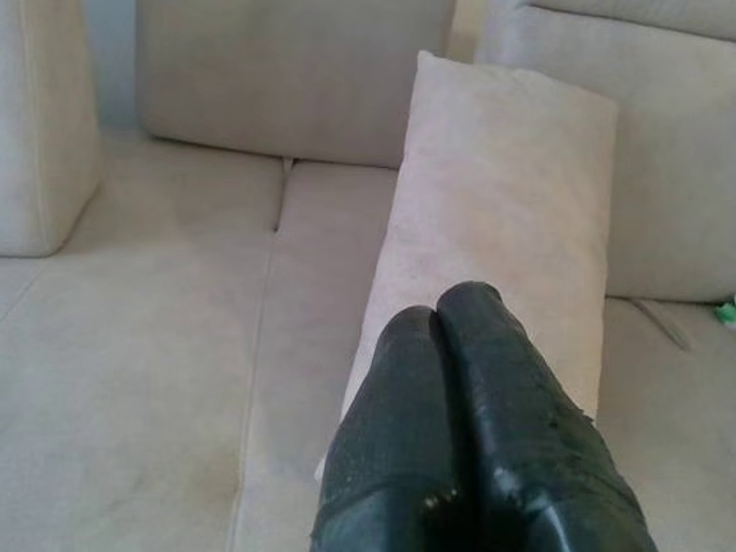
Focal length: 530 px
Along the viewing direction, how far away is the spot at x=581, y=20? 734mm.
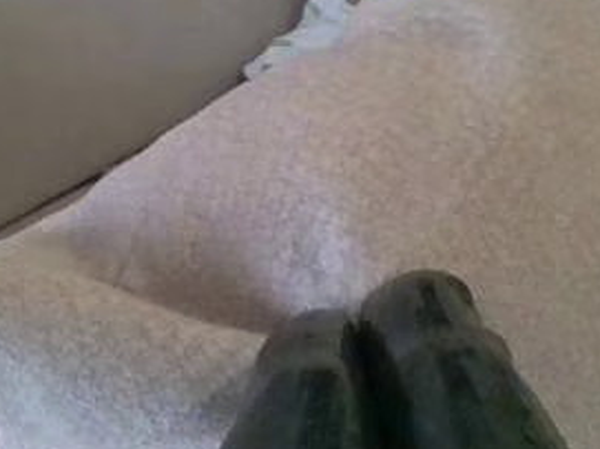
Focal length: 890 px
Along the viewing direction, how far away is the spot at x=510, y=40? 135mm.
